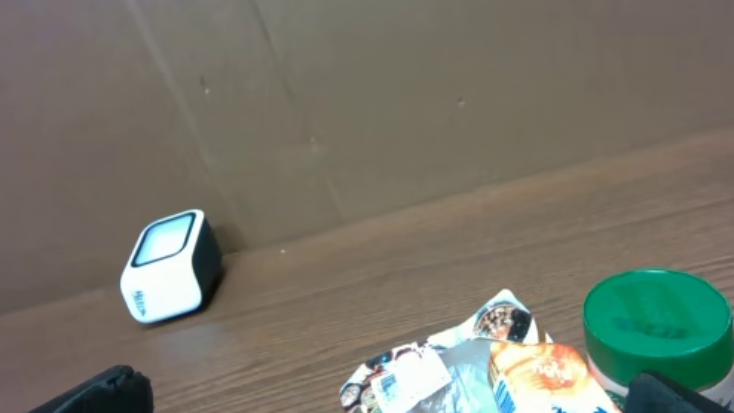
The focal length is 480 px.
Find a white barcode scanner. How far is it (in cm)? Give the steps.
Pixel: (170, 266)
Edge pixels: (121, 284), (220, 251)
Apparent span = √((220 - 121)² + (284 - 251)²) = 104 px
Actual span ≈ 11.9 cm
Distance = focal length · actual span / apparent span = 480 · 11.9 / 104 = 54.9 cm
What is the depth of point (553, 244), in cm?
45.9
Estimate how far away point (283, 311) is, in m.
0.51
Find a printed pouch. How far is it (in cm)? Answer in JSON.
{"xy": [416, 375], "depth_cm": 31.1}
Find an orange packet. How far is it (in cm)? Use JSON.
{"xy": [557, 406], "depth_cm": 23.2}
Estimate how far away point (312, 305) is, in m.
0.50
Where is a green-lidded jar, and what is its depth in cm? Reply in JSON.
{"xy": [657, 329], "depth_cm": 22.2}
